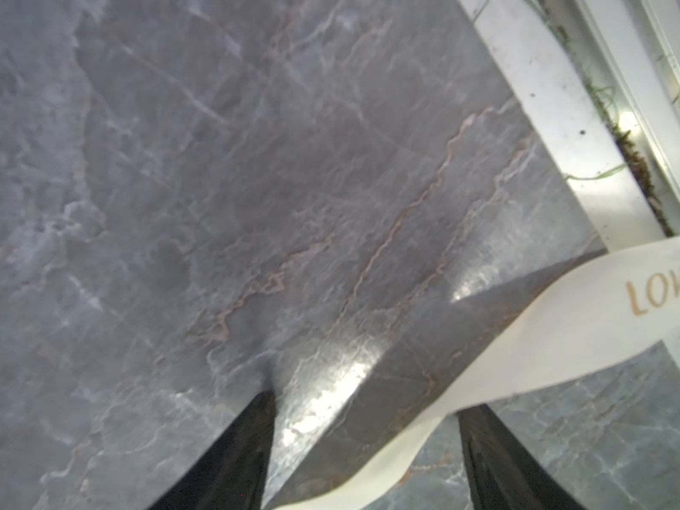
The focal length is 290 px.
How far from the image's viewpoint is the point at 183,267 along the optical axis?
0.085 m

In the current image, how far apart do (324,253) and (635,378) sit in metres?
0.111

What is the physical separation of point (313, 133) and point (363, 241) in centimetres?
2.9

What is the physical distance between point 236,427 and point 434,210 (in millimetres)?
76

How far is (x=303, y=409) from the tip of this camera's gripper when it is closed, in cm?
2.0

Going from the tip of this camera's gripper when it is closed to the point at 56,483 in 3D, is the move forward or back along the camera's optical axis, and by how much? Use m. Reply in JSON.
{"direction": "forward", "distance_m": 0.021}

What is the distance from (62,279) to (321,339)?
0.075 m

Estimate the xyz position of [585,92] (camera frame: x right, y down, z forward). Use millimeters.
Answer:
(72, -44, 76)

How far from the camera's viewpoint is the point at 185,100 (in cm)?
7.1

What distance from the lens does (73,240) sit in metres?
0.085

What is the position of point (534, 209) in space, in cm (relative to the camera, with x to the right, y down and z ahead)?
(5.3, -1.2, 7.3)

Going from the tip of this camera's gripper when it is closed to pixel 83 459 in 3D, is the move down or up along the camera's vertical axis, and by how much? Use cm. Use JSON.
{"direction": "down", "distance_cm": 1.9}

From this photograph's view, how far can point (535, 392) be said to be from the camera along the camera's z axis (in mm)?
92

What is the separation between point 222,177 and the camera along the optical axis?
0.076 m

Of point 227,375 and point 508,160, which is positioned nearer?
point 508,160

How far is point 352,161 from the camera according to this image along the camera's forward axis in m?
0.073

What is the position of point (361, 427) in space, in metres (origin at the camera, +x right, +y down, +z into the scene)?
(0.008, 0.056, 0.101)

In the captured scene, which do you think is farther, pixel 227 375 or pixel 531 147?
pixel 227 375

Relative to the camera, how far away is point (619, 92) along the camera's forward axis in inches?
2.98

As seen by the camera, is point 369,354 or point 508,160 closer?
point 508,160

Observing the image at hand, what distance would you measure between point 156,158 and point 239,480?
0.082m

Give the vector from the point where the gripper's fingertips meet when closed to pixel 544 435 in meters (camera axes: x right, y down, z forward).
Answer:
(0.065, 0.013, 0.003)

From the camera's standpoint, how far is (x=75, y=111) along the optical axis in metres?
0.074

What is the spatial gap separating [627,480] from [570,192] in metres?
0.113

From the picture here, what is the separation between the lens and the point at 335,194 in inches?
2.97
